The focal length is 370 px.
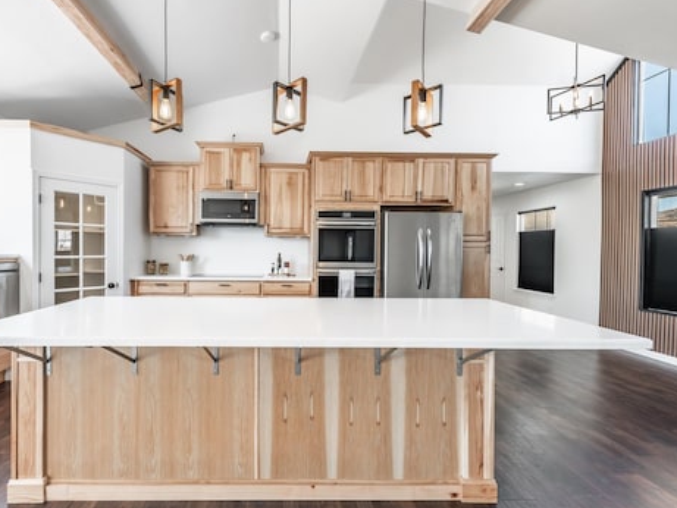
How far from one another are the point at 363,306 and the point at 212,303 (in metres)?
0.87

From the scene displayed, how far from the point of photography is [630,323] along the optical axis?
16.6 ft

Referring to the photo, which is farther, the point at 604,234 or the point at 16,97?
the point at 604,234

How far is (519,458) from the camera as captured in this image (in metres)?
2.34

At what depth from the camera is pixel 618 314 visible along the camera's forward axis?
5.23 m

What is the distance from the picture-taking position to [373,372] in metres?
1.87

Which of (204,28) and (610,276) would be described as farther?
(610,276)

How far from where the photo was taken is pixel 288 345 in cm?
130

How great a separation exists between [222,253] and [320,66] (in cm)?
248

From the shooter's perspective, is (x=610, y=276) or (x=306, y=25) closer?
(x=306, y=25)

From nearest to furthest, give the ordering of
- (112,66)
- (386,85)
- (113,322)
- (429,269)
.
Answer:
1. (113,322)
2. (112,66)
3. (429,269)
4. (386,85)

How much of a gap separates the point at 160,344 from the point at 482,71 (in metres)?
5.02

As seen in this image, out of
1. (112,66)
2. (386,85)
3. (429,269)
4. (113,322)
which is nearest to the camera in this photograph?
(113,322)

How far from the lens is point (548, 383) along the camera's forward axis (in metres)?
3.61

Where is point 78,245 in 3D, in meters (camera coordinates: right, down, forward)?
(-2.61, -0.08, 3.38)

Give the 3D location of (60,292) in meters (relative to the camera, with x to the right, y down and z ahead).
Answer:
(-2.70, 0.38, 3.25)

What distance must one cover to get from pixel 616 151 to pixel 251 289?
4902 mm

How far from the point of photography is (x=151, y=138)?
176 inches

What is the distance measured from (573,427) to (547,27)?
2742 mm

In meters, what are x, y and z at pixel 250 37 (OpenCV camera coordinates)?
(-0.87, -2.09, 3.46)

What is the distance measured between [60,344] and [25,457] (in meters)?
0.95

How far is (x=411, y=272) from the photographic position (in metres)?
4.21

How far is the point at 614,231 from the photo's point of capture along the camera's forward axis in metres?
5.28
